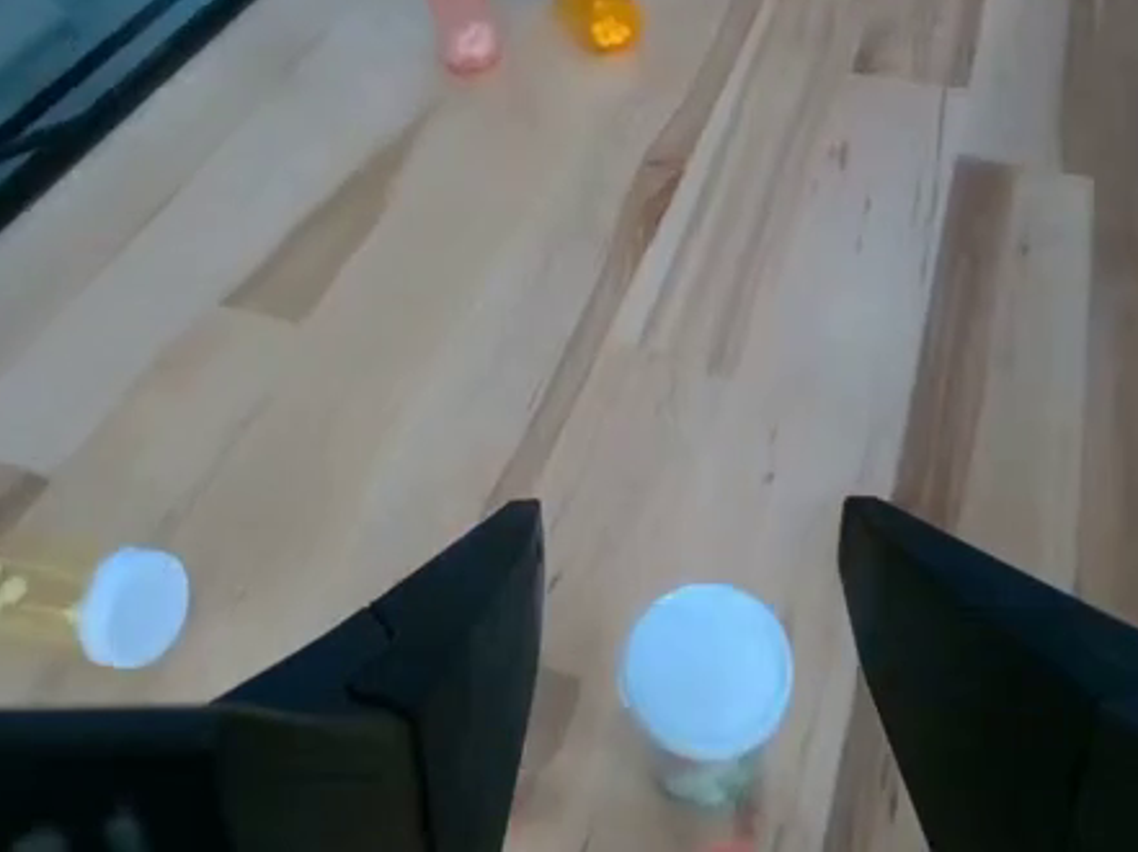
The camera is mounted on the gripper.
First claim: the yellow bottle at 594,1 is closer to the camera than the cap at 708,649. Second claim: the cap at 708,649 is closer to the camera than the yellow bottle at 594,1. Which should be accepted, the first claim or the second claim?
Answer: the second claim
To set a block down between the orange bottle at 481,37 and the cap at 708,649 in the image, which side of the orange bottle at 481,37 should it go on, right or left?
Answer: right
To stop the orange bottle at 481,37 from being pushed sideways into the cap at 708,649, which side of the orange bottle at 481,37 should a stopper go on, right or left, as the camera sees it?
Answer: right
